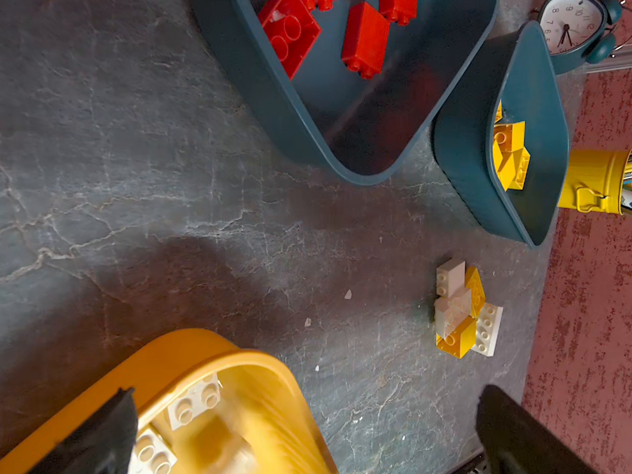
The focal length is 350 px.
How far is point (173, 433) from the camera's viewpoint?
0.710 ft

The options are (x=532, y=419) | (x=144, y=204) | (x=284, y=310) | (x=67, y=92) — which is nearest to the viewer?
(x=532, y=419)

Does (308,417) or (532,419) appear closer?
(532,419)

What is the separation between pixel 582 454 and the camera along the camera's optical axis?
0.73 m

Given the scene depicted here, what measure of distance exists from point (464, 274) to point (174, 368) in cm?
36.6

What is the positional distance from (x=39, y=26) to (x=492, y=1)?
1.020 feet

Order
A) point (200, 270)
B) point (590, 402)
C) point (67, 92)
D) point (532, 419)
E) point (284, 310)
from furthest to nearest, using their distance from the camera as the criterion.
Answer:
1. point (590, 402)
2. point (284, 310)
3. point (200, 270)
4. point (67, 92)
5. point (532, 419)

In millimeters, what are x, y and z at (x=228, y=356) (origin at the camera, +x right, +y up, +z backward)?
(-40, -50, -160)

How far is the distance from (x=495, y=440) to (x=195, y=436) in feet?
0.64

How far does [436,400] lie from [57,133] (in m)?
0.48

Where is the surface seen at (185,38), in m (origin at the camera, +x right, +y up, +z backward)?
(-0.072, 0.102, -0.182)

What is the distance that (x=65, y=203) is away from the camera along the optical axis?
0.16 m

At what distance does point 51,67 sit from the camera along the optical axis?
0.15 metres

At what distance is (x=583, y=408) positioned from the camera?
2.393 feet

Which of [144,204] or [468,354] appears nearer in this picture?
[144,204]

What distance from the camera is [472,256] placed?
1.559 feet

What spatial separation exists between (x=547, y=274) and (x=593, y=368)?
7.12 inches

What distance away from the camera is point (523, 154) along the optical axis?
18.64 inches

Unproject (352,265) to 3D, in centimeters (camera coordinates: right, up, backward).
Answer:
(3.1, -2.2, -31.1)

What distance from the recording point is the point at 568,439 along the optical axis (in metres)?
0.74

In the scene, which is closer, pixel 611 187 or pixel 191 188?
pixel 191 188

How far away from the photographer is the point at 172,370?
15.8 centimetres

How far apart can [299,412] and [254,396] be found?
0.172 ft
